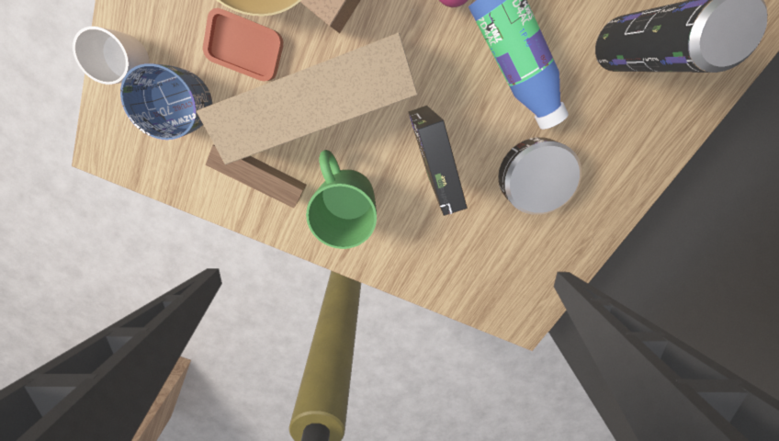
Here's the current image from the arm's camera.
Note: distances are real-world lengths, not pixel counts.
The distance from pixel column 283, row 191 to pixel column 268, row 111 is 4.1 in.
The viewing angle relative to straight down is 23°.
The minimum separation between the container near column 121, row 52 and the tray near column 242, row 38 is 2.5 in.
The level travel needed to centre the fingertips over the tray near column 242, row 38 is 6.6 in.
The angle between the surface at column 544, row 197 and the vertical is 90°.
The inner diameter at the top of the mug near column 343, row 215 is 2.7 in.
